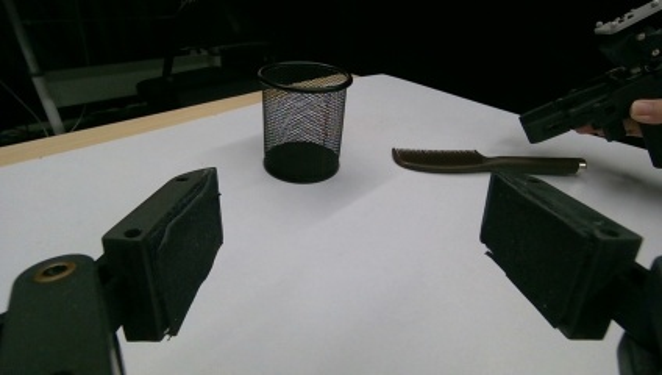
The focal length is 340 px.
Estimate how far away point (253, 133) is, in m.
0.435
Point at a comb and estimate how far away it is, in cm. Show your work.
Pixel: (475, 161)
Endpoints: (393, 160), (584, 165)
Span in pixels = √((584 - 393)² + (165 - 160)²) = 191 px
Real span ≈ 22.3 cm
Distance from the camera = focal length · real span / span in pixels = 340 · 22.3 / 191 = 39.7 cm
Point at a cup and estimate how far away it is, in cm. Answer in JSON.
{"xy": [303, 119], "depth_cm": 30.8}
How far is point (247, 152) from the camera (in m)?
0.392
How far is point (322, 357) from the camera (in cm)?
19.6
